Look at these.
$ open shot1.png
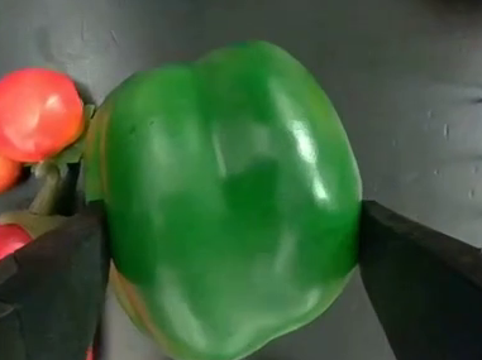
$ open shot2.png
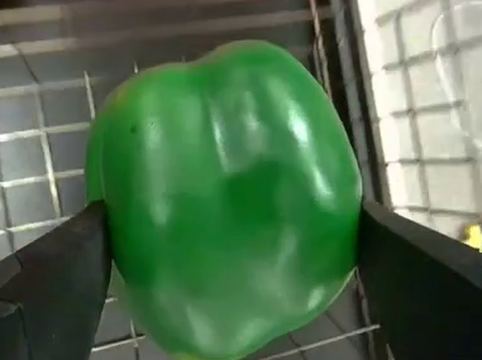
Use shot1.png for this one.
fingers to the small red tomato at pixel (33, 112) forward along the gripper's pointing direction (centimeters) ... 2.7
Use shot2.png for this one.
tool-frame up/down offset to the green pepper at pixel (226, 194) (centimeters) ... up: 1.4
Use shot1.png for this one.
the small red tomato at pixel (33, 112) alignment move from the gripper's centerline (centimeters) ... left: 6.3 and up: 2.3
